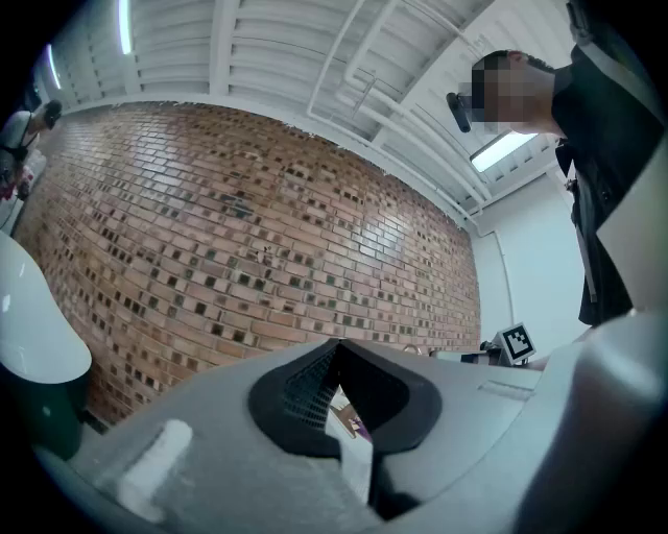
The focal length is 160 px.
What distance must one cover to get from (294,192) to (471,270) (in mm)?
2016

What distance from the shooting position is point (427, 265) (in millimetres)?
1175

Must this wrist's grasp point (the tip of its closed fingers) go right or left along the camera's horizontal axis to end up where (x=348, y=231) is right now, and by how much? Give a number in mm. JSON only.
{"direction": "right", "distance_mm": 68}

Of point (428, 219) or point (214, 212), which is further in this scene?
point (428, 219)

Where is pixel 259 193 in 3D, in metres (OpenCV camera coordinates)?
(-0.425, -0.386, 0.789)

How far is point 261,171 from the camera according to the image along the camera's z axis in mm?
831

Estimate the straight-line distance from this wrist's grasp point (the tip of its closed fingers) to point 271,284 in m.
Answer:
0.660

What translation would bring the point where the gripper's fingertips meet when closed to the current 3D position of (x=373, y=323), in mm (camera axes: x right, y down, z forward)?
(202, 293, 730)

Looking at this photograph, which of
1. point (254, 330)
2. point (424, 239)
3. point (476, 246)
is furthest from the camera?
point (476, 246)

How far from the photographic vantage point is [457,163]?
1.193m

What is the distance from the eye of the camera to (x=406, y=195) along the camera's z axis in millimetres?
1358

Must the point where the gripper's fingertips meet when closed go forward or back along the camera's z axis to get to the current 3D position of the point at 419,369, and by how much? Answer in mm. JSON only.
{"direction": "back", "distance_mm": 52}

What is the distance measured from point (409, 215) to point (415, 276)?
21.84 inches

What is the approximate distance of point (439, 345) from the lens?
39.39 inches

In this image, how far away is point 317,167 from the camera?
3.332 ft

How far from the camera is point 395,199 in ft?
4.118

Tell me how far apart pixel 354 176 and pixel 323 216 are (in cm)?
50.6

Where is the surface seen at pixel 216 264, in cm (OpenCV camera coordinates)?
(-53.9, 0.9, 61.6)

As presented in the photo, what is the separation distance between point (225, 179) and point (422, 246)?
1.467m

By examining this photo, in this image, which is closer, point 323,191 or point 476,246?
point 323,191

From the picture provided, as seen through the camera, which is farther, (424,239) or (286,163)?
(424,239)

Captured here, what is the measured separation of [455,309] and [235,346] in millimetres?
1634

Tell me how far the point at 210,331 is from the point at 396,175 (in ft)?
6.011

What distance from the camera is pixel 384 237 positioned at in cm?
106.3

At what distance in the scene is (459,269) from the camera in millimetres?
1397

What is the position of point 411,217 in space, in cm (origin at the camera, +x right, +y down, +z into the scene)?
(66.5, -39.5, 127.5)

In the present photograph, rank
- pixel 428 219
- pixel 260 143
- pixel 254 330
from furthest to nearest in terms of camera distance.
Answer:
pixel 428 219 > pixel 260 143 > pixel 254 330
